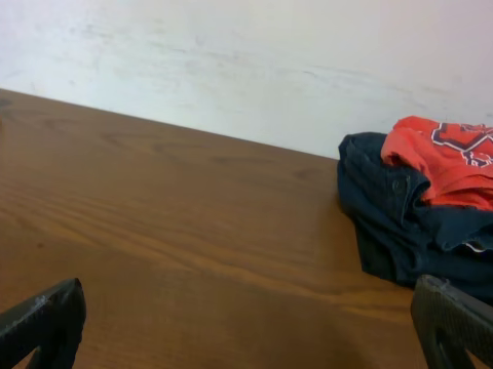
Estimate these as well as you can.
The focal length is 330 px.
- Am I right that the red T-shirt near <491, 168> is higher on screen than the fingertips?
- Yes.
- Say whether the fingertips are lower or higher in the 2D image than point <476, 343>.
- Higher.
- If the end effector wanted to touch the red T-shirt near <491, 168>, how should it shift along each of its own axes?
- 9.7 inches to the right, 2.1 inches down, 9.5 inches forward.
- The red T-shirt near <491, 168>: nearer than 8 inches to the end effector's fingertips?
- No.
